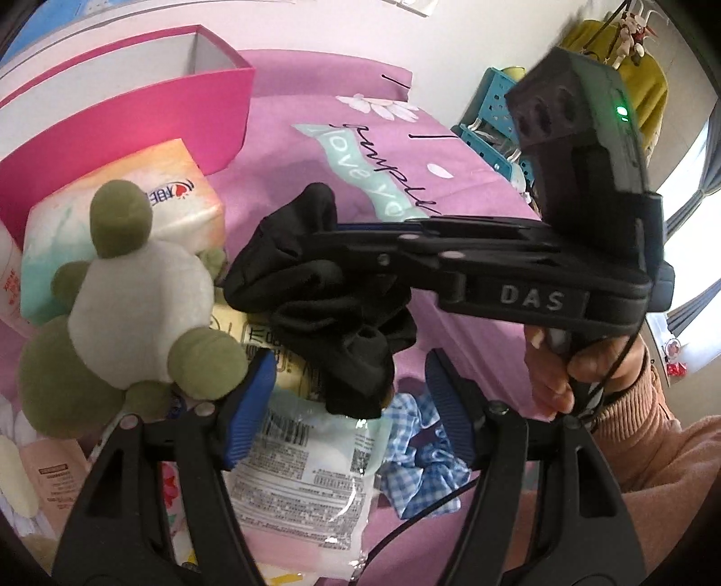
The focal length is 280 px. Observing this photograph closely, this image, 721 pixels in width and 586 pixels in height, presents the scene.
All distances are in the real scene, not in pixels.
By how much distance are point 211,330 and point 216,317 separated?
1.38 inches

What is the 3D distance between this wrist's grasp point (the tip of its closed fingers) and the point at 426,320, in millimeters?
81

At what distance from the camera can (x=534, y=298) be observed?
70mm

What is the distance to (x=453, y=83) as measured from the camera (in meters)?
0.515

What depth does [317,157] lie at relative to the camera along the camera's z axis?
23.5cm

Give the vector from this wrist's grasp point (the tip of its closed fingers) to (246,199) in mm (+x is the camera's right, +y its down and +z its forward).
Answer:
(-77, -99, 60)

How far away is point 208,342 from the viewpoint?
3.24 inches

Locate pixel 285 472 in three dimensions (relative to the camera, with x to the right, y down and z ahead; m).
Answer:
(-0.028, 0.081, 0.098)

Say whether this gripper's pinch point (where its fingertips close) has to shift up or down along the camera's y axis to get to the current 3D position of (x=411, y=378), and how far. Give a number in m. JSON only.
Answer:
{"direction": "down", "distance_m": 0.024}

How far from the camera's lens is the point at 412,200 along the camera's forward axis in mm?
250

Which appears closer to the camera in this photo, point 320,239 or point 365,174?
point 320,239

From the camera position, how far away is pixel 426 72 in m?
0.448

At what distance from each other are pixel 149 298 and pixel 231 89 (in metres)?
0.148

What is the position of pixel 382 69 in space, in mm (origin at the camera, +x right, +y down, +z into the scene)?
(57, -381, 381)

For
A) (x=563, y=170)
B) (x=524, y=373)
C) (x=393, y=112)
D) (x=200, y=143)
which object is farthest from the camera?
(x=393, y=112)

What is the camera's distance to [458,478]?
4.73 inches

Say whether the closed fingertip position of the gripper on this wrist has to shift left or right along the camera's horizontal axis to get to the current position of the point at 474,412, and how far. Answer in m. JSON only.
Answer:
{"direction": "right", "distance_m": 0.038}

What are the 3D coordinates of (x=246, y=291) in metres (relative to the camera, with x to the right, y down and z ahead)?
(-0.047, 0.003, 0.119)

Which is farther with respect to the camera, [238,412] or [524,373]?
[524,373]

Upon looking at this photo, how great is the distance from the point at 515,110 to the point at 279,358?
181 mm

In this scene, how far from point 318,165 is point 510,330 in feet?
0.737

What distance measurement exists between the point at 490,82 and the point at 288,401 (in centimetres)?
84.8

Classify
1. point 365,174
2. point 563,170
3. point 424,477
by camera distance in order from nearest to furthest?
1. point 563,170
2. point 424,477
3. point 365,174

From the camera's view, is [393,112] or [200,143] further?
[393,112]

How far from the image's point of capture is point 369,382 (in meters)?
0.109

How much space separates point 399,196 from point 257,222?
13.1cm

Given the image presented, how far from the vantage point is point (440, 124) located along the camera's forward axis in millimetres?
387
